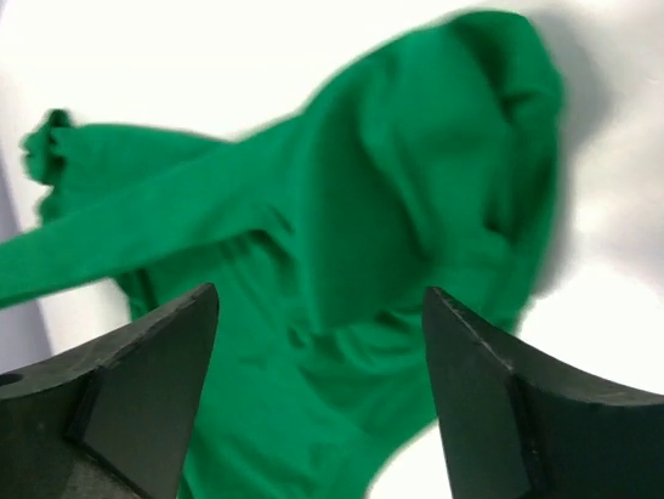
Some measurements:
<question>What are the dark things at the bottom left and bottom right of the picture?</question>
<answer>They are the two fingers of the gripper.</answer>
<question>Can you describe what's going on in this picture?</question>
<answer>A crumpled green cloth lies on a white surface, seen between the two dark fingers of a gripper.</answer>
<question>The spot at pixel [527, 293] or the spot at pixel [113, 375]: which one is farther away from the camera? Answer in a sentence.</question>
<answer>That's the spot at pixel [527, 293].</answer>
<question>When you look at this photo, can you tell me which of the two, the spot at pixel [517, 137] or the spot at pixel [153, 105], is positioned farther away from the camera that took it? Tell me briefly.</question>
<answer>The spot at pixel [153, 105], by depth.</answer>
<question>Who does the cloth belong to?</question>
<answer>The photo can't tell us who owns it.</answer>
